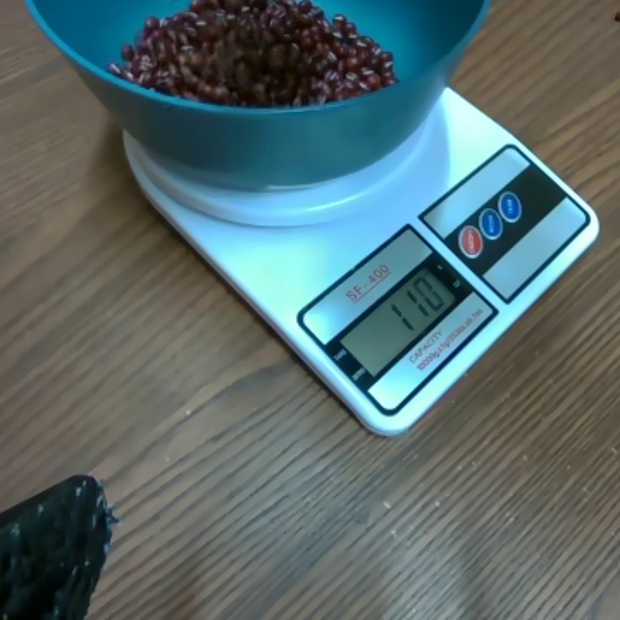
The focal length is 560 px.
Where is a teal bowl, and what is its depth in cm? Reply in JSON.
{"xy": [276, 128], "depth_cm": 17.1}
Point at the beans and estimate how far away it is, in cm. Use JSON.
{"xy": [252, 49], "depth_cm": 24.3}
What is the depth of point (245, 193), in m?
0.227
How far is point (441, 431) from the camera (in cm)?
23.1
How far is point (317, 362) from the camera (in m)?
0.220
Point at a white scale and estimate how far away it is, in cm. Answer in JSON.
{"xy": [398, 274], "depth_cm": 23.8}
